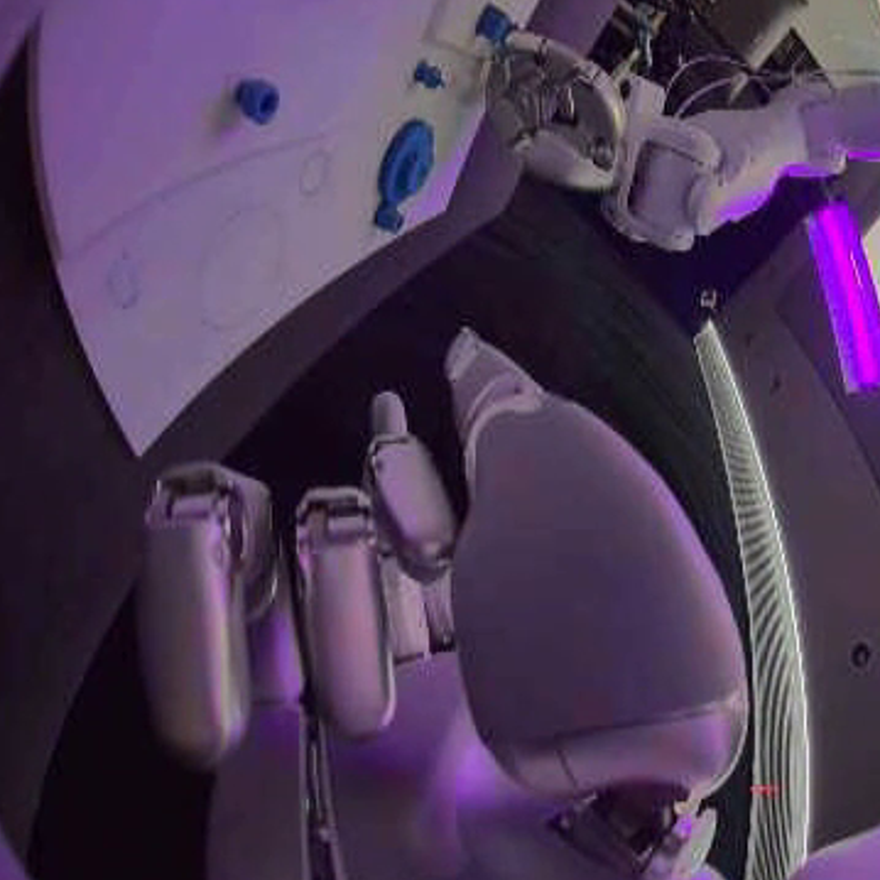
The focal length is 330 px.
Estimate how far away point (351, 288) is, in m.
0.30
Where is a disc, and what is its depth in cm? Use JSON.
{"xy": [408, 163], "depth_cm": 22.2}
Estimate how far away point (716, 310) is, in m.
2.50
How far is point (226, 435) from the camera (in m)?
0.22
